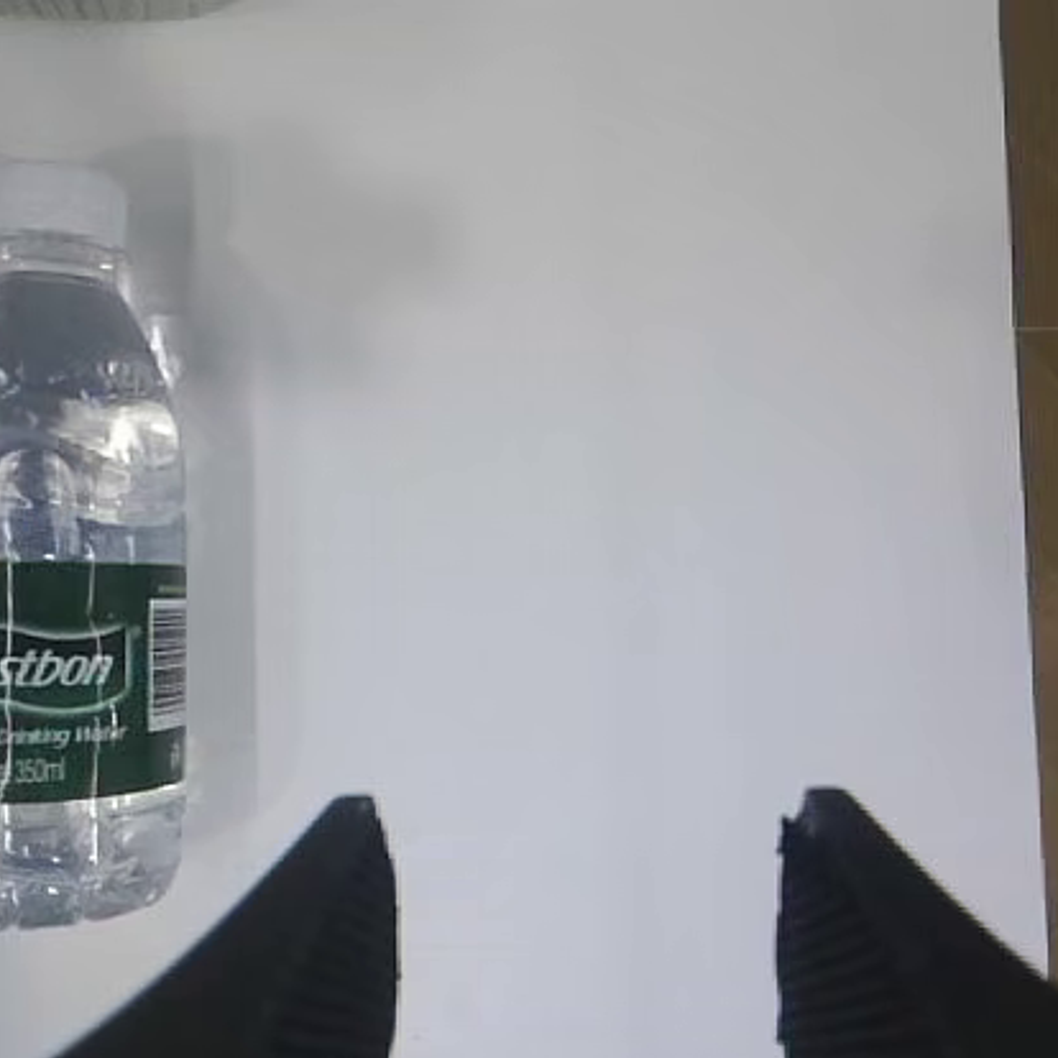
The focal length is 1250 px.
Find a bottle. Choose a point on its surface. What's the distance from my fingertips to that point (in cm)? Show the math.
Where the fingertips would meet: at (585, 828), depth: about 12.1 cm
Bottle: at (47, 550), depth: about 28.2 cm
Ahead = object depth - fingertip depth = 28.2 - 12.1 = 16.1 cm
Right of the fingertips: about -12.2 cm
Down from the fingertips: about -2.9 cm
Total distance = sqrt(ahead^2 + right^2 + down^2) = sqrt(16.1^2 + (-12.2)^2 + (-2.9)^2) = 20.4 cm
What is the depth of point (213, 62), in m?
0.348
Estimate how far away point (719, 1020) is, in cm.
38.2
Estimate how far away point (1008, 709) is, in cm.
40.6
